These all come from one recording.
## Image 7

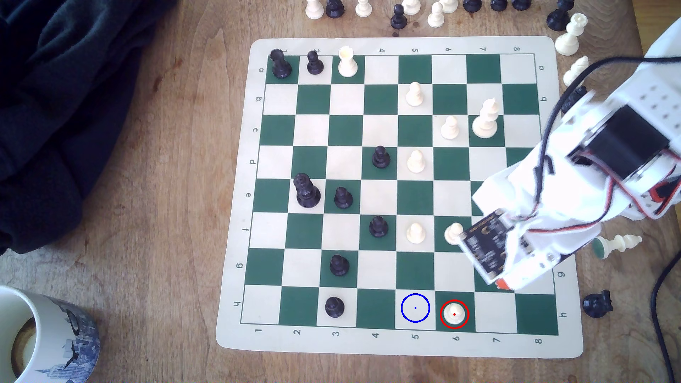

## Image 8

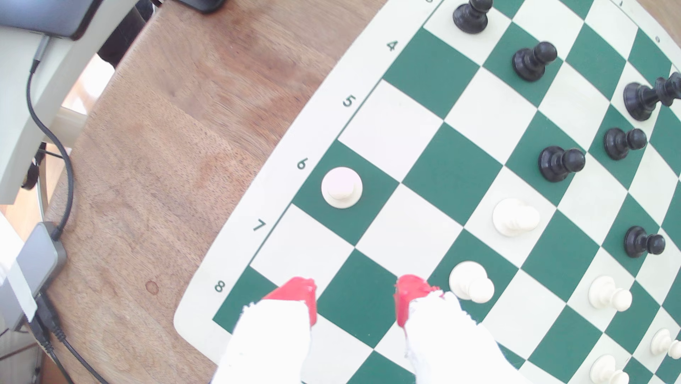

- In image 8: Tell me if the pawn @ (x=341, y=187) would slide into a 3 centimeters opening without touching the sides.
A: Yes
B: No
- A: Yes
